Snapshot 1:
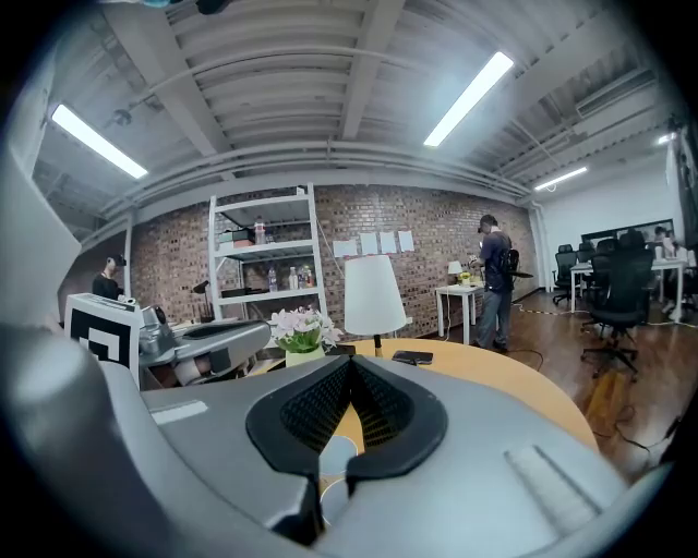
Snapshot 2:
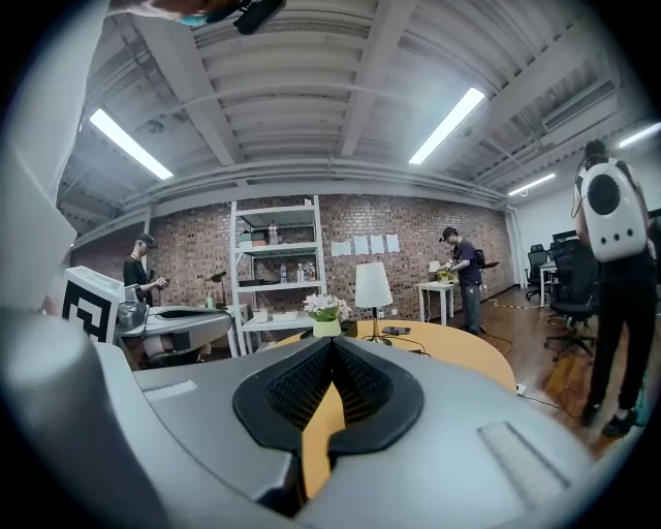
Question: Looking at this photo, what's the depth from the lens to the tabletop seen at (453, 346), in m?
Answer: approximately 0.5 m

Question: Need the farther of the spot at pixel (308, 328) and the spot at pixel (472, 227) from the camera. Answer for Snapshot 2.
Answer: the spot at pixel (472, 227)

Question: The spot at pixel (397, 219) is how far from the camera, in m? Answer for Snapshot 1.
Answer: approximately 2.2 m

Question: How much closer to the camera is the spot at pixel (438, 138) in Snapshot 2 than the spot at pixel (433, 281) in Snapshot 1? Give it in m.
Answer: 1.1 m

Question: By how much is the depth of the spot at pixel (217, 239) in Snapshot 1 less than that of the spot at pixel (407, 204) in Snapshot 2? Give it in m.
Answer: 0.8 m

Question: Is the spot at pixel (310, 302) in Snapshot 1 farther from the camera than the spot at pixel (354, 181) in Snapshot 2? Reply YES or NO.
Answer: NO

